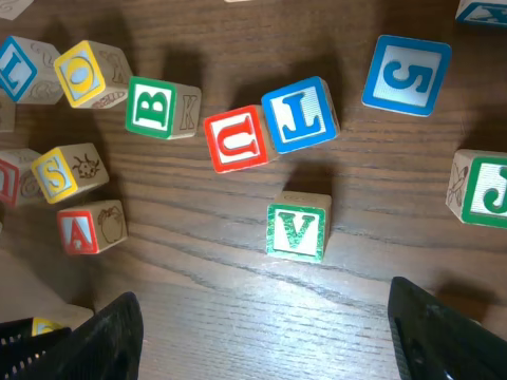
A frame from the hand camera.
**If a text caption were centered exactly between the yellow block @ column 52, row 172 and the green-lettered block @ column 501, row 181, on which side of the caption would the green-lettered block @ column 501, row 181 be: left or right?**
right

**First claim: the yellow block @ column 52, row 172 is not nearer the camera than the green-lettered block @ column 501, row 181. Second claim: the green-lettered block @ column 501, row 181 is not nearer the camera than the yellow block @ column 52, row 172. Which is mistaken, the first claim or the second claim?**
the second claim

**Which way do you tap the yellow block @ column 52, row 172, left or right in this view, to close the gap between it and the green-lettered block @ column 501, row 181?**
right

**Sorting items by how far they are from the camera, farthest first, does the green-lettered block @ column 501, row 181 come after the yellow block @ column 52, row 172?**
yes

